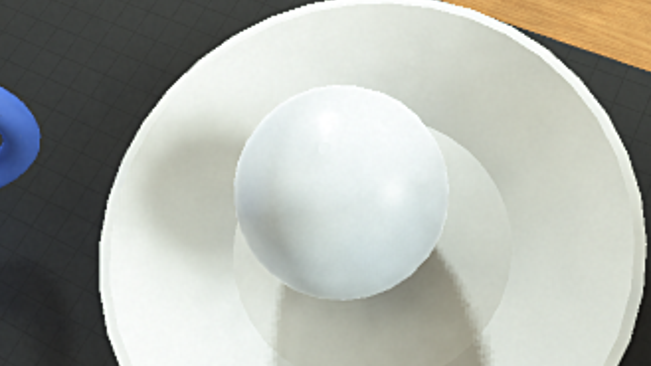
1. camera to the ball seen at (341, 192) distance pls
around 6.6 in
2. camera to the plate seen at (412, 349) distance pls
around 8.1 in
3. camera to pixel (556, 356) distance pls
around 7.3 in
